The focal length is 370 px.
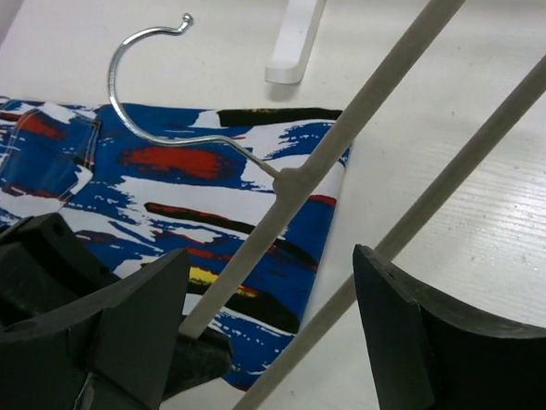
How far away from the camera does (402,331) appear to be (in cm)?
8.8

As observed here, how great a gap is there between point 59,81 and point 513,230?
1.910 feet

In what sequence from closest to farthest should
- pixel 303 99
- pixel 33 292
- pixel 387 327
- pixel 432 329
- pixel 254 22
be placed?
pixel 432 329 < pixel 387 327 < pixel 33 292 < pixel 303 99 < pixel 254 22

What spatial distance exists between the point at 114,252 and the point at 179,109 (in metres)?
0.161

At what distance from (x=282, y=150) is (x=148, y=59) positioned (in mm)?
255

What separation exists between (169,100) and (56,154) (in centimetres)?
14.2

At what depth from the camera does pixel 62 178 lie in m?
0.398

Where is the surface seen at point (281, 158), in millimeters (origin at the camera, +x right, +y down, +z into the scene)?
(7, -39, 311)

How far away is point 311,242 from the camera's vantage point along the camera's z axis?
0.277 metres

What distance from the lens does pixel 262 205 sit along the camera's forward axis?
0.990ft

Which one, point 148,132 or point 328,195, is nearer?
point 328,195

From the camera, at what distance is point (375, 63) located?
0.325 meters

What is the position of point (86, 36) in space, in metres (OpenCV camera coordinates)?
(-0.266, -0.241, 0.529)

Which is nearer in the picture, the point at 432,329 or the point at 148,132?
the point at 432,329

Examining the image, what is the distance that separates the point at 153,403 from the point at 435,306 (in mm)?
85

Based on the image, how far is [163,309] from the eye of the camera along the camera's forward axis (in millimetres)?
118

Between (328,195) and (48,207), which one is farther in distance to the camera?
(48,207)

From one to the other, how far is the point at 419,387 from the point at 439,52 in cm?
30.1

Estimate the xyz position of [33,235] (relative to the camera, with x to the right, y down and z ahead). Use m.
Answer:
(-0.114, 0.015, 0.177)

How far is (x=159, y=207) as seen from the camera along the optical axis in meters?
0.344

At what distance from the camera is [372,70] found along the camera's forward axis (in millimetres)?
325

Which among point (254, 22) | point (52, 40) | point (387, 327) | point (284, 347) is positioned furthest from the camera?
point (52, 40)

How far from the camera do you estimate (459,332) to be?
6.3cm
